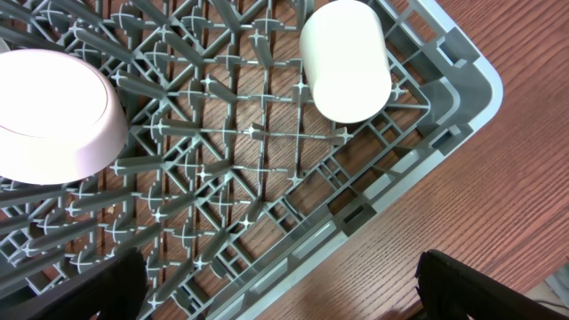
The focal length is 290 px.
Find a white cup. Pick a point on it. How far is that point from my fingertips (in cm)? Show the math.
Where the fingertips would meet: pixel (281, 264), depth: about 9.5 cm
White cup: pixel (64, 129), depth: about 22.8 cm
Ahead = object depth - fingertip depth = 22.8 - 9.5 = 13.3 cm
Right of the fingertips: about -17.4 cm
Down from the fingertips: about -5.8 cm
Straight-line distance = sqrt(ahead^2 + right^2 + down^2) = sqrt(13.3^2 + (-17.4)^2 + (-5.8)^2) = 22.7 cm
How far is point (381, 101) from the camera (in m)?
0.214
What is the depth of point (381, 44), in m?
0.219
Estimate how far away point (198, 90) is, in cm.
31.6
